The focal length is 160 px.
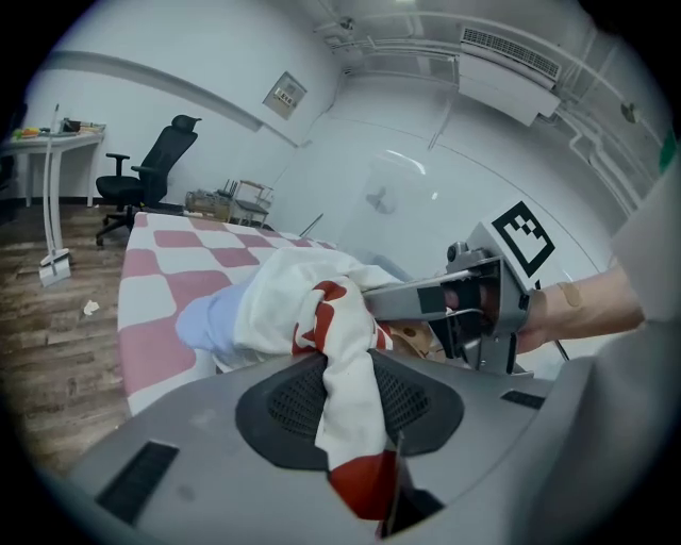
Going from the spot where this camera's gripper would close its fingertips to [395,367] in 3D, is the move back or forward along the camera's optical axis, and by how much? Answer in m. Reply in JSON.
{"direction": "back", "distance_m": 0.035}

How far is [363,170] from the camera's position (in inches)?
69.23

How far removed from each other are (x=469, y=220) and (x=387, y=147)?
124.5 centimetres

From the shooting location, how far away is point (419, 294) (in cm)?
12.2

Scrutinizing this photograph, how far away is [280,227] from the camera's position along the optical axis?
2434 mm

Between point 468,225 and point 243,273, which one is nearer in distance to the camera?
point 243,273

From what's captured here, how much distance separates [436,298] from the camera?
0.117 metres

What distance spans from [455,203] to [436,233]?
1.209 feet

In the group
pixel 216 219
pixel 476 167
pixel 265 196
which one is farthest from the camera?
pixel 265 196

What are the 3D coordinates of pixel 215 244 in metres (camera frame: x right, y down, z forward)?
(-0.248, -0.054, 0.262)

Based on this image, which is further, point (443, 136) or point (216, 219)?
point (216, 219)

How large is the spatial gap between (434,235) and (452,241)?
188 mm

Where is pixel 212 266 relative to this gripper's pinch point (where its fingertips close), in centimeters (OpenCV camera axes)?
(-21.4, -6.2, 10.2)

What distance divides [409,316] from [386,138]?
225.5cm

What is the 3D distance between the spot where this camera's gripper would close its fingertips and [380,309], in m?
0.044

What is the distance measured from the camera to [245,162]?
1.758 meters

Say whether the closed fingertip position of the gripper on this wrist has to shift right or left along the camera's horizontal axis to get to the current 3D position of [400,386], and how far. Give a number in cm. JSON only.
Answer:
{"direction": "right", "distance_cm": 2.1}

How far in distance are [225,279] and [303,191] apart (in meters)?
2.331

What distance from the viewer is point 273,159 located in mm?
2005

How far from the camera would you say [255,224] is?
89.68 inches

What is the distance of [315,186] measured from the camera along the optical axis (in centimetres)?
207.7

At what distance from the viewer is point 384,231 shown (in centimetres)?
27.2

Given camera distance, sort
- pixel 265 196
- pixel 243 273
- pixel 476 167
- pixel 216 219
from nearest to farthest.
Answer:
pixel 243 273 < pixel 476 167 < pixel 216 219 < pixel 265 196

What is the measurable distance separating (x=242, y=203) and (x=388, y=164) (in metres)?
2.080

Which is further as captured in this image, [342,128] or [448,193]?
[342,128]

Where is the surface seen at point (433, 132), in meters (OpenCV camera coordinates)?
(1.017, -1.581, 1.335)

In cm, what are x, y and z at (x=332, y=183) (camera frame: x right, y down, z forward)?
(-14.5, -116.3, 195.7)
